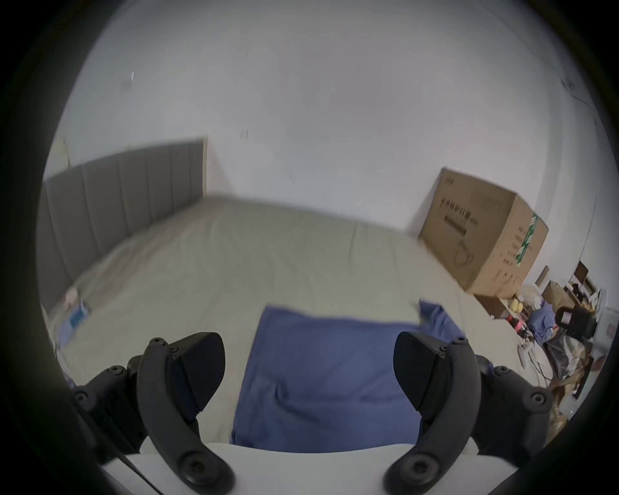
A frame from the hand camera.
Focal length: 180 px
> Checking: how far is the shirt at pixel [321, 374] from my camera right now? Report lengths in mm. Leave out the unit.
301
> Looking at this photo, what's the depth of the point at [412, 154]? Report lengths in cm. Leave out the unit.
90.5
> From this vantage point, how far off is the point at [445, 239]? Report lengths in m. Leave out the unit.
0.858
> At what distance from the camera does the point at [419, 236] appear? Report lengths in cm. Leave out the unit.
114.3
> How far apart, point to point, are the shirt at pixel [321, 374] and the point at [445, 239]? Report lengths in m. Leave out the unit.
0.982
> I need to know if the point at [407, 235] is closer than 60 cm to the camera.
no
